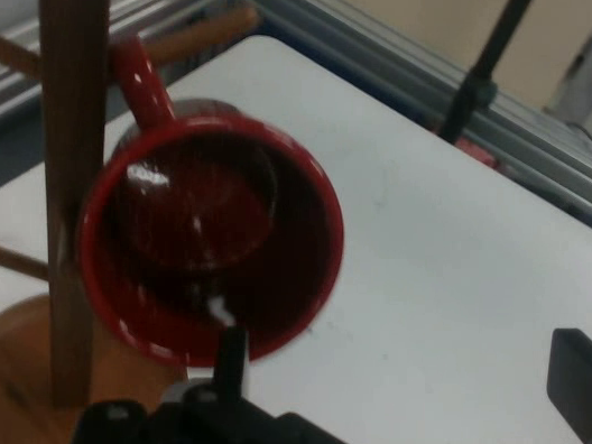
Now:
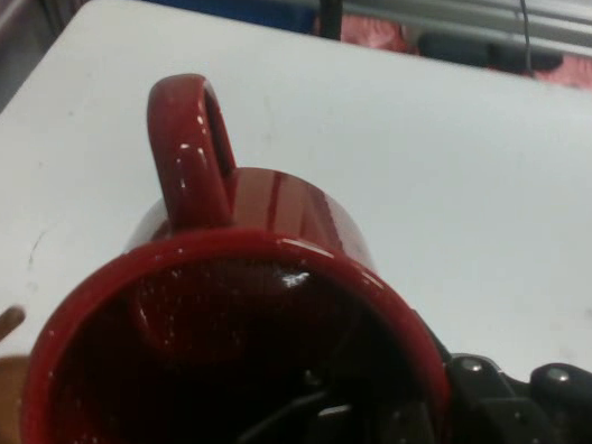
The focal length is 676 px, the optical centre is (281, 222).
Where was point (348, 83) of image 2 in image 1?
[459, 186]
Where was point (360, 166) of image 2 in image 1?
[453, 259]
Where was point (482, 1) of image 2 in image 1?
[584, 169]
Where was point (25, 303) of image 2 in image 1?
hidden
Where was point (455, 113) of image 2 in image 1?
[548, 248]
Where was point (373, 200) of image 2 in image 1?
[458, 292]
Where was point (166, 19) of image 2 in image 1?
[316, 75]
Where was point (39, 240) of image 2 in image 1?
hidden
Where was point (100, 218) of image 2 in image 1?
hidden
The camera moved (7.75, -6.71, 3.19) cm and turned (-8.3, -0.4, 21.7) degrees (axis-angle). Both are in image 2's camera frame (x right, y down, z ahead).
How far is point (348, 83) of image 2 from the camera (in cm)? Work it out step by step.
Same point in image 1: (459, 186)
Lens distortion: small
With the camera's turn undone = (459, 186) rotated by (8.3, 0.4, -21.7) degrees = (423, 22)
Parallax in x = 423 - 348 = 75 px
Pixels from centre = 423 - 281 = 142 px
Depth = (focal length · move right - pixels from centre · move ahead) / parallax = (676 · 7.75 - 142 · 3.19) / 75 = (5239 - 452.98) / 75 = 4786.02 / 75 = 63.8 cm
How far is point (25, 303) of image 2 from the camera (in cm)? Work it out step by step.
Same point in image 1: hidden, so can't triangulate
Estimated depth ≈ 51.0 cm
